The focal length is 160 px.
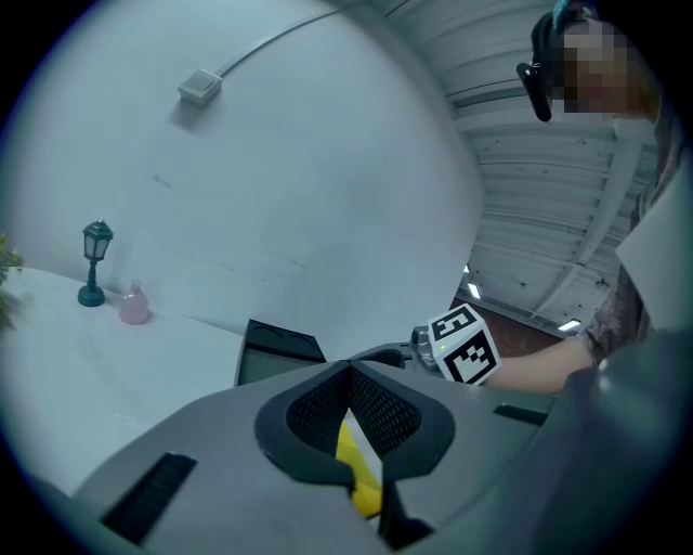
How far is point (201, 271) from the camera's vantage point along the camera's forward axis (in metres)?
0.351

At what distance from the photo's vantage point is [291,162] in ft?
1.319

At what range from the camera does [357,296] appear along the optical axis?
68.4 centimetres

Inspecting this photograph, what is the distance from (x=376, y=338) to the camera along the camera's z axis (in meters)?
0.843

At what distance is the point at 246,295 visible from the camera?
1.435 ft

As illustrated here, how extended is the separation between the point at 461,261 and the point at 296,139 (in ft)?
5.027

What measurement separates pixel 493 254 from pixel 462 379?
3377 mm

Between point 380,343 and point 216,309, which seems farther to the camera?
point 380,343

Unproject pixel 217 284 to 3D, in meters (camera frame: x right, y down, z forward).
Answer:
(-0.359, 0.010, 0.382)

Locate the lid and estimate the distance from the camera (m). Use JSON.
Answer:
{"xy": [276, 348], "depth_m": 0.348}

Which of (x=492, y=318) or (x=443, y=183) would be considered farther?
(x=492, y=318)

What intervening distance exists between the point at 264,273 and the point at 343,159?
0.460 m

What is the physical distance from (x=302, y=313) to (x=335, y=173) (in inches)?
19.46

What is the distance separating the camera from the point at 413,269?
86.2cm

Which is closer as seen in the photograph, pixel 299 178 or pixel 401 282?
pixel 299 178

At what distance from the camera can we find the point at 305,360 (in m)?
0.380

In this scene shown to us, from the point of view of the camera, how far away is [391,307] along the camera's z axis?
33.07 inches

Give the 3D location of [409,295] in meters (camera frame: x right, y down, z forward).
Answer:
(0.370, 0.085, 0.913)
